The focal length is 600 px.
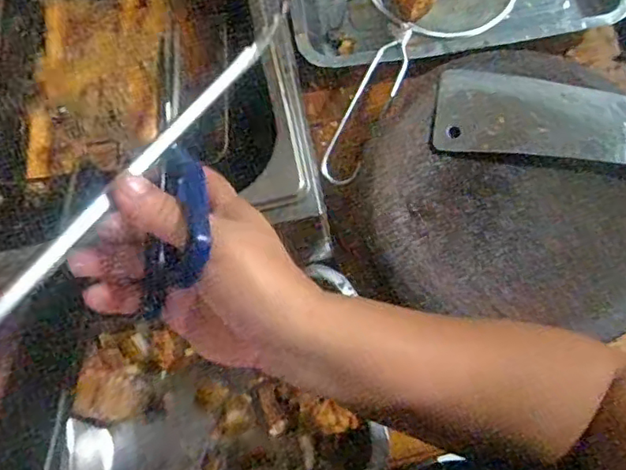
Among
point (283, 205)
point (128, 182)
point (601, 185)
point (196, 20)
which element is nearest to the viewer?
point (128, 182)

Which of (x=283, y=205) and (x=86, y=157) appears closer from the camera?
(x=283, y=205)

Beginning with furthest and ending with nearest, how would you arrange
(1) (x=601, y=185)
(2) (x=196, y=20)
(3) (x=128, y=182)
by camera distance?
(2) (x=196, y=20) → (1) (x=601, y=185) → (3) (x=128, y=182)

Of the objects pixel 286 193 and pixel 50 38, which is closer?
pixel 286 193

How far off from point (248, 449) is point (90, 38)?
0.382 meters

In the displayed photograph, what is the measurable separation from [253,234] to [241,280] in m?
0.025

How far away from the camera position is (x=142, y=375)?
53.6 centimetres

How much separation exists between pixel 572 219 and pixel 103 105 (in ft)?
1.368

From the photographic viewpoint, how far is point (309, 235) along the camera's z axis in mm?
524

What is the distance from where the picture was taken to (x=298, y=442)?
514mm

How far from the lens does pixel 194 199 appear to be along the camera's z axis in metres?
0.282

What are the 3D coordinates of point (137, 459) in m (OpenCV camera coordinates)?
(-0.141, 0.182, 0.518)

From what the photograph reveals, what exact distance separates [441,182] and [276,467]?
27.6cm

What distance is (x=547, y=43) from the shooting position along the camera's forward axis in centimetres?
58.6

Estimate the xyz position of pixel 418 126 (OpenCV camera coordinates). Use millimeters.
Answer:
(96, -98, 526)

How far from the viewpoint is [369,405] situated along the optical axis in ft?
0.988

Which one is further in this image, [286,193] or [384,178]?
[384,178]

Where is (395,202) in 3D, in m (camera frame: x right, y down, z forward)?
(0.073, -0.028, 0.512)

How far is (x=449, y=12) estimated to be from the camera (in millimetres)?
609

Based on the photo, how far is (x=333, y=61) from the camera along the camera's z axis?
597mm

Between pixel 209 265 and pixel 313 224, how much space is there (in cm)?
25.1

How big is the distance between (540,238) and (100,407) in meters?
0.396

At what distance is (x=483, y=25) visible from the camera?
593 mm
